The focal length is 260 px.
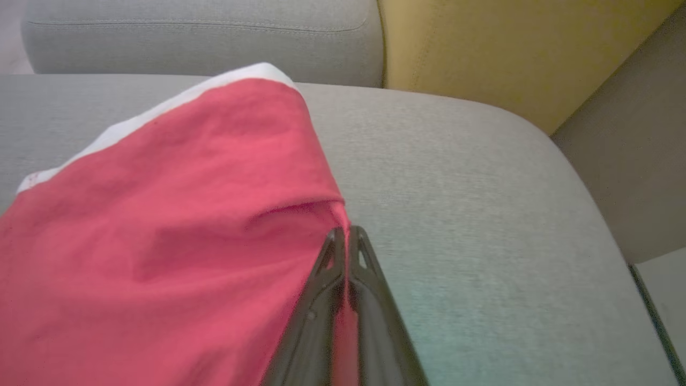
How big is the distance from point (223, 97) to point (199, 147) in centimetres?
3.6

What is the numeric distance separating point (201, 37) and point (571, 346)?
1.671 feet

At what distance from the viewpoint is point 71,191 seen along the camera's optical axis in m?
0.149

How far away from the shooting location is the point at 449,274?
162 mm

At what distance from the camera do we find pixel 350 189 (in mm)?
187

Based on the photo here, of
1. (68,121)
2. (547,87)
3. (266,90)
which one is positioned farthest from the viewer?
(547,87)

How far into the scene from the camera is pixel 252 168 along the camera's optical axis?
0.153m

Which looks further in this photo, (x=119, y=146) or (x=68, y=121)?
(x=68, y=121)

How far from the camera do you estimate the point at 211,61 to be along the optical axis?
374mm

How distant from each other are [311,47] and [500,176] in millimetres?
318

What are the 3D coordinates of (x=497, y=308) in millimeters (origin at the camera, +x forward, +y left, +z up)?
(155, -91, -56)

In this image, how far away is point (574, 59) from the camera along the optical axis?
1.019 feet

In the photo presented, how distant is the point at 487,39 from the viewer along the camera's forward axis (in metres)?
0.304

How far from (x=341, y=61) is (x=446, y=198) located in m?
0.305

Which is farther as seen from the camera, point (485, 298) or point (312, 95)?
point (312, 95)

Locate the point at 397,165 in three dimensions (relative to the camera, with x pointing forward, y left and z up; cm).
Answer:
(20.5, -4.2, 3.8)

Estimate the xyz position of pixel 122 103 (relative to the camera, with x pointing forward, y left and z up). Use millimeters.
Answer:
(218, 188, 95)

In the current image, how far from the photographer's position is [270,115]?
17.0 centimetres

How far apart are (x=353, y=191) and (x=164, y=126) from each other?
0.130 m

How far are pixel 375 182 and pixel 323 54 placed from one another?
28.8 cm

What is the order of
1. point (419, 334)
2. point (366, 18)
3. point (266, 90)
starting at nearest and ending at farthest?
point (419, 334) → point (266, 90) → point (366, 18)

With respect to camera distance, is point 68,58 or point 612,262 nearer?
point 612,262

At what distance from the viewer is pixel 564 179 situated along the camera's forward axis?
23.0 centimetres
